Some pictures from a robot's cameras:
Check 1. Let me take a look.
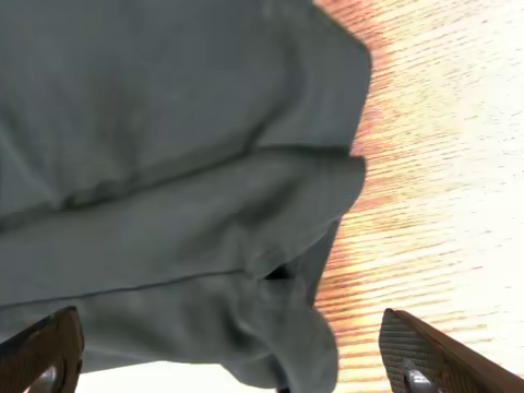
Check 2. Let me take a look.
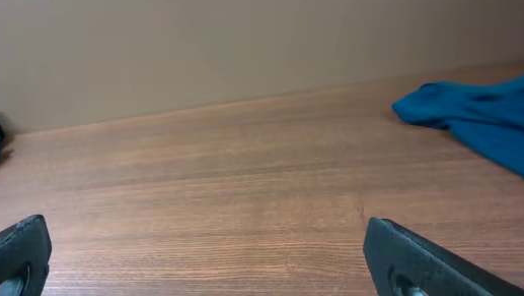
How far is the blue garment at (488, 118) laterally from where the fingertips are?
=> It's 0.33 m to the right.
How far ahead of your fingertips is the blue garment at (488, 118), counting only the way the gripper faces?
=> Looks like 0.29 m.
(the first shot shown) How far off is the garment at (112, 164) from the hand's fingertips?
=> Roughly 0.12 m.
